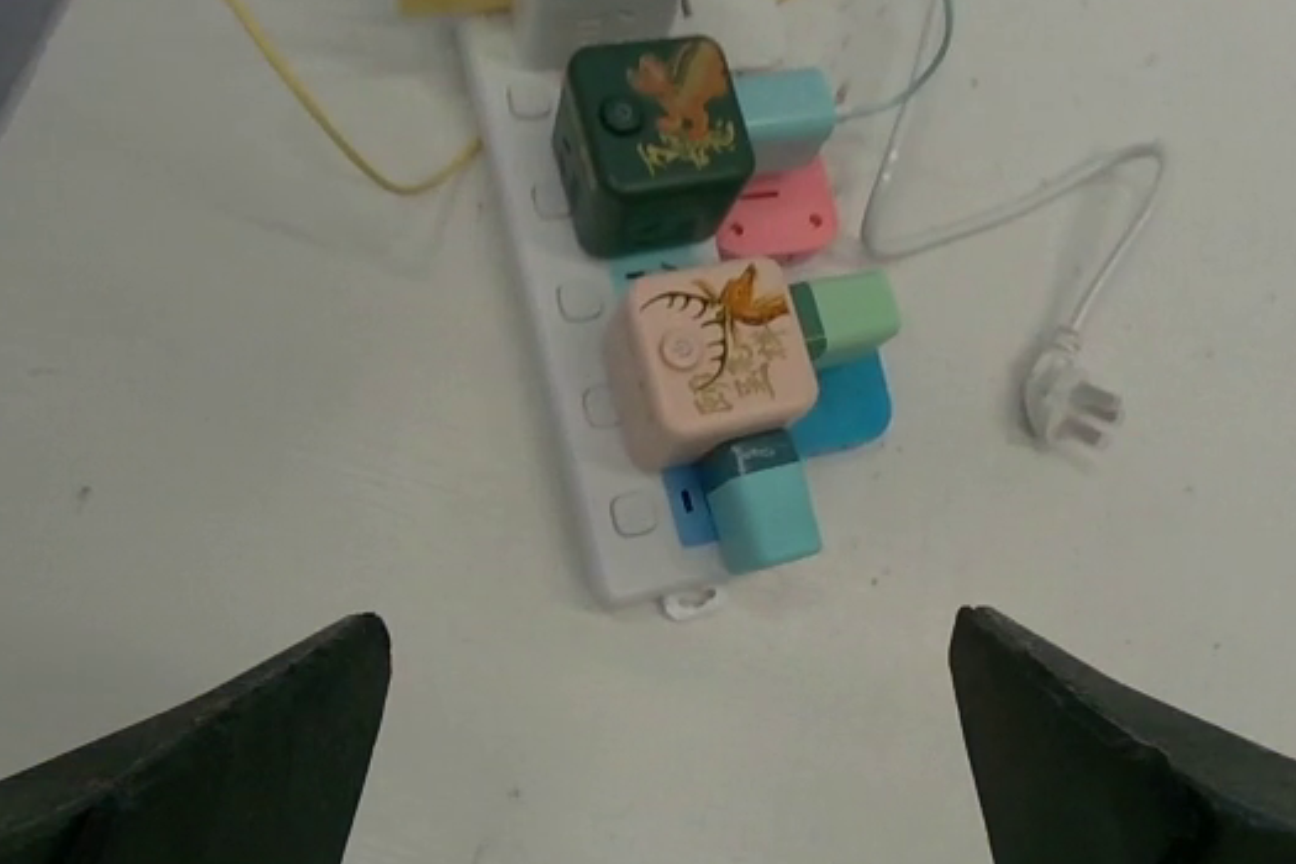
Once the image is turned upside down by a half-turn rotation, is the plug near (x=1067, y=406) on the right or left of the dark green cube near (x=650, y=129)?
left

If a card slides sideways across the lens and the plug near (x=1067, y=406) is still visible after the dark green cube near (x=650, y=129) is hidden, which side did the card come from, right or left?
left

